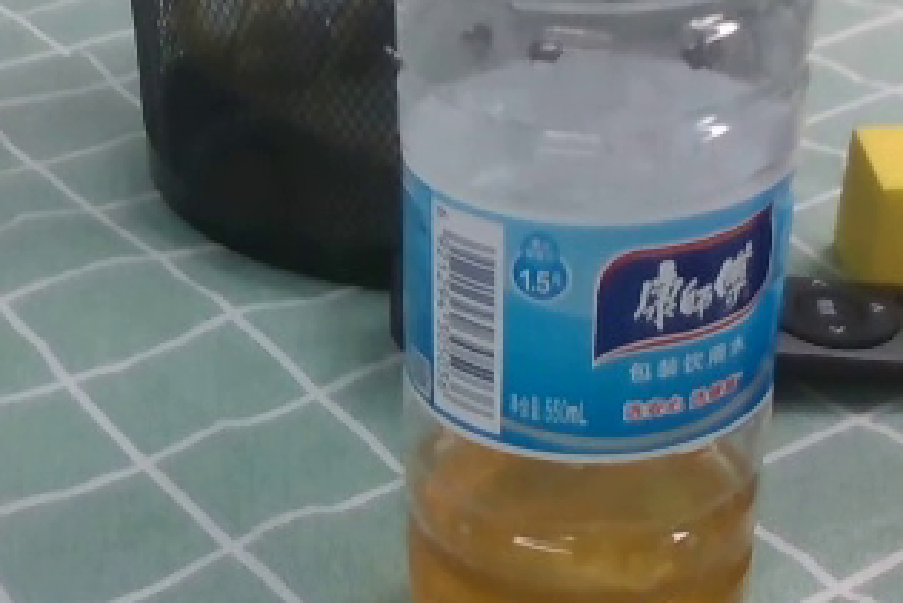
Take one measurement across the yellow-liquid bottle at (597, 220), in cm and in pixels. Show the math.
True size ≈ 6.0 cm
Endpoints: (404, 220), (790, 220)
Size in the image = 790 - 404 = 386 px
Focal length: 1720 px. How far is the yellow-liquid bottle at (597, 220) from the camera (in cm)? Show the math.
Distance = focal length × true size / size in the image = 1720 × 6.0 / 386 = 26.7 cm
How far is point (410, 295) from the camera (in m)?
0.291
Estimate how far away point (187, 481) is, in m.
0.384
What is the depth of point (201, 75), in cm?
45.2
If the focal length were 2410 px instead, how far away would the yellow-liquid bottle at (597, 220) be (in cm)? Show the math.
Distance = focal length × true size / size in the image = 2410 × 6.0 / 386 = 37.5 cm
